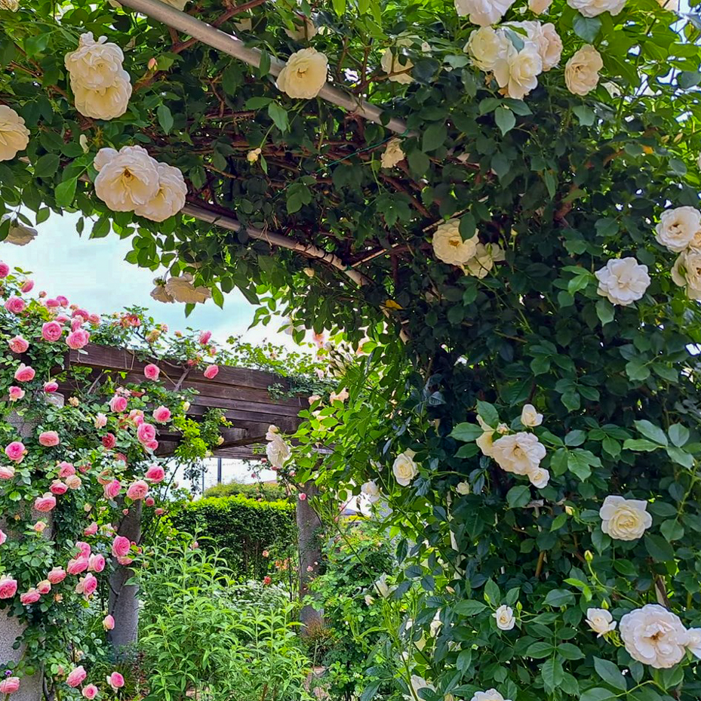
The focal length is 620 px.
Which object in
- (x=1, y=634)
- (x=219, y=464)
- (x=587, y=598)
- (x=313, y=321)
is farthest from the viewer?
(x=219, y=464)

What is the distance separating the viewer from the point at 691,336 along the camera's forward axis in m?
1.07

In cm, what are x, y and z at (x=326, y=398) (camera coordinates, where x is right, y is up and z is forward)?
(-8, -15, 199)

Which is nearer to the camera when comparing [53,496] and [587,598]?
[587,598]

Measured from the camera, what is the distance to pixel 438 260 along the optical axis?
1246 mm

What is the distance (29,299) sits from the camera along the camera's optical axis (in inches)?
123

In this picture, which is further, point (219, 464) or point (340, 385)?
point (219, 464)

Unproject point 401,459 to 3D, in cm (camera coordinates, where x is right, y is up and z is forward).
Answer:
(10, -21, 121)

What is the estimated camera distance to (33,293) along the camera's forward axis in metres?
3.23

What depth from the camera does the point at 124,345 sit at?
12.9 ft

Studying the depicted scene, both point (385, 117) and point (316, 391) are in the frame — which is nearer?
point (385, 117)

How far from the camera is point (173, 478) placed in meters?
4.67

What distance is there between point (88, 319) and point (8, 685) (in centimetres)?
173

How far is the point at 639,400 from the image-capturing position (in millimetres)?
1080

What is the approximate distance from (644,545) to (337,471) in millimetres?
769

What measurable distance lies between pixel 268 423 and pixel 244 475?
487 centimetres

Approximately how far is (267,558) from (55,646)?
4.51 m

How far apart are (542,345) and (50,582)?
2587 mm

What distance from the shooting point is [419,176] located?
1.06m

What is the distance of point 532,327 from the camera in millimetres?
1137

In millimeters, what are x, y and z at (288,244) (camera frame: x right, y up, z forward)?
(-127, 219, 1278)

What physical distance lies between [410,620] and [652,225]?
963 millimetres

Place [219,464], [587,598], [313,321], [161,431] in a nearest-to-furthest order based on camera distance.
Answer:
[587,598]
[313,321]
[161,431]
[219,464]
